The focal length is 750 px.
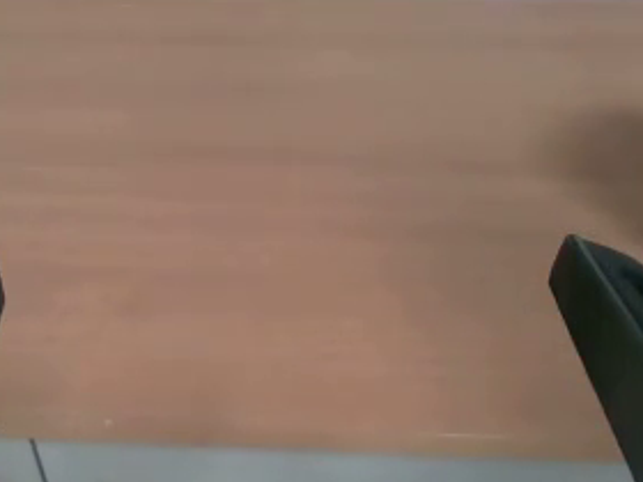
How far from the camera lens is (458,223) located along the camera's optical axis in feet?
1.530

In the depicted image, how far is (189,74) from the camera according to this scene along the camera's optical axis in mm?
601

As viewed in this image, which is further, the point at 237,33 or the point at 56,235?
the point at 237,33

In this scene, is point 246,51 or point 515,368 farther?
point 246,51

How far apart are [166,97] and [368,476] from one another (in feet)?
1.123

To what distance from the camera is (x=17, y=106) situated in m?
0.549

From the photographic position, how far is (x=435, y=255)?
1.447 feet

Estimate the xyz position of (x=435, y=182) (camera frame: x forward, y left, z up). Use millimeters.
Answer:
(501, -70, 38)

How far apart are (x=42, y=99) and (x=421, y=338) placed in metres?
0.354

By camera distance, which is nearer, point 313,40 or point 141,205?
point 141,205

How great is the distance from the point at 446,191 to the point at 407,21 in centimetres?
27.2

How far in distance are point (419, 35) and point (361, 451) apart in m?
0.449

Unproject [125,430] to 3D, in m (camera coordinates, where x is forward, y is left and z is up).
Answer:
(0.327, 0.090, -0.086)

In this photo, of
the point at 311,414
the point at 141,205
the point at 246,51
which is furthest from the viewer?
the point at 246,51

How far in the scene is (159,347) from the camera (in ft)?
1.209

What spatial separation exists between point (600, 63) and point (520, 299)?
32.3cm

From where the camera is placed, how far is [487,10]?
73.5cm

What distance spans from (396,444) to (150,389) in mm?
117

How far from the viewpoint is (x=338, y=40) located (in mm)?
668

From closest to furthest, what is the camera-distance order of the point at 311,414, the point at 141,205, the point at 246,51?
the point at 311,414
the point at 141,205
the point at 246,51

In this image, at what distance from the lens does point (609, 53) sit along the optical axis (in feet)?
2.203

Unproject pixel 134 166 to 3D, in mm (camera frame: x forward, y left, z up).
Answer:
(495, 128, 51)

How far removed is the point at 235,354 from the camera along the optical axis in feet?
1.213
